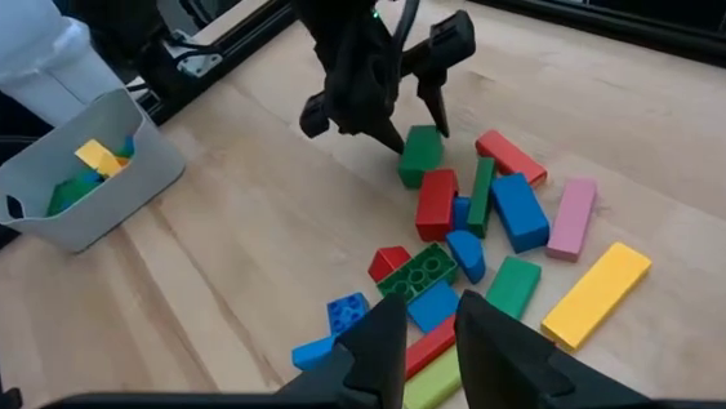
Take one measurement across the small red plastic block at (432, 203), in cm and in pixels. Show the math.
True size ≈ 3.2 cm
Edge pixels: (418, 201), (452, 207)
Size in pixels = √((452 − 418)² + (207 − 201)²) = 35 px
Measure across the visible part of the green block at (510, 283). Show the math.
True size ≈ 3.1 cm
Edge pixels: (495, 276), (532, 294)
Size in pixels = √((532 − 495)² + (294 − 276)²) = 41 px
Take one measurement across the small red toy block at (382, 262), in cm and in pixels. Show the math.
True size ≈ 3.7 cm
Edge pixels: (369, 272), (402, 248)
Size in pixels = √((402 − 369)² + (272 − 248)²) = 41 px
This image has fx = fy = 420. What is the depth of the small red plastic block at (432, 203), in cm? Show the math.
Distance = focal length × true size / size in pixels = 420 × 3.2 / 35 = 38.4 cm
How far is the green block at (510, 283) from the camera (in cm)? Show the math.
Distance = focal length × true size / size in pixels = 420 × 3.1 / 41 = 31.8 cm
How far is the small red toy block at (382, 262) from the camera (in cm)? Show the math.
Distance = focal length × true size / size in pixels = 420 × 3.7 / 41 = 37.9 cm
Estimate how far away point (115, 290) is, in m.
0.469
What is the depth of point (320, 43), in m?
0.347
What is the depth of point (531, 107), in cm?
44.0
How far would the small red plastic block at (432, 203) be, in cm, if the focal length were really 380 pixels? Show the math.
Distance = focal length × true size / size in pixels = 380 × 3.2 / 35 = 34.7 cm
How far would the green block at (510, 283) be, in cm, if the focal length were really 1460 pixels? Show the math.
Distance = focal length × true size / size in pixels = 1460 × 3.1 / 41 = 110.4 cm
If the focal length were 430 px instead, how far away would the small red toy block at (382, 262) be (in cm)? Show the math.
Distance = focal length × true size / size in pixels = 430 × 3.7 / 41 = 38.8 cm
